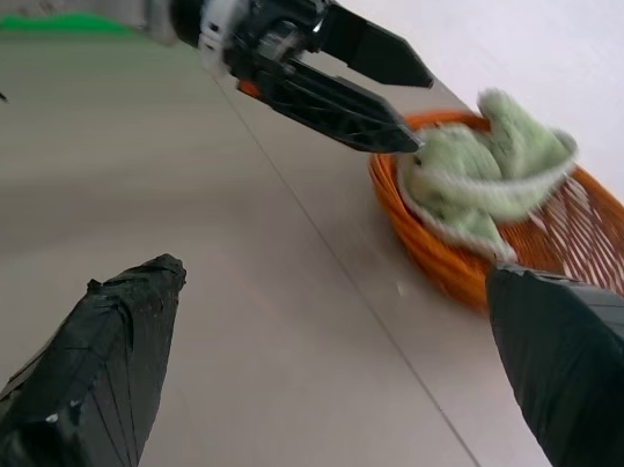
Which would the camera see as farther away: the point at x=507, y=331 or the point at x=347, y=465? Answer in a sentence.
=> The point at x=347, y=465 is farther.
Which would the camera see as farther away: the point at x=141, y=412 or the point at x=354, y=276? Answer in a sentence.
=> The point at x=354, y=276 is farther.
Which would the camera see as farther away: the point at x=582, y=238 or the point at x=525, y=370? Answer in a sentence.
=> The point at x=582, y=238 is farther.
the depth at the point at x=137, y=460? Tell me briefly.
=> 7 centimeters.
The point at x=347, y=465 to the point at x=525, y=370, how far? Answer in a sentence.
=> That's roughly 24 centimeters.
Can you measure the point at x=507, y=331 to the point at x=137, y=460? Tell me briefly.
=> Around 7 centimeters.
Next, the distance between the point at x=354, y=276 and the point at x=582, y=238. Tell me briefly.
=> Just about 25 centimeters.
